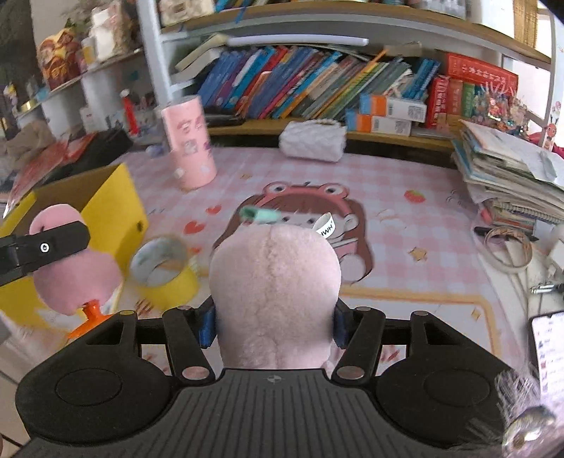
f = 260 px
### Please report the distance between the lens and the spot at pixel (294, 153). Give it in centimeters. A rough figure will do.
50cm

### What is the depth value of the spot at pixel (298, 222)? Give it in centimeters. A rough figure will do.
37cm

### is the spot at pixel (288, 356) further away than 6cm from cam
yep

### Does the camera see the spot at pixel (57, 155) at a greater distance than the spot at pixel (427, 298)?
yep

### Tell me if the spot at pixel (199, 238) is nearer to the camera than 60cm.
yep

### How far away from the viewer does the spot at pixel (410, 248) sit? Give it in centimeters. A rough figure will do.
31cm

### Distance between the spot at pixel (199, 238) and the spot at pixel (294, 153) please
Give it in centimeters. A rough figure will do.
26cm

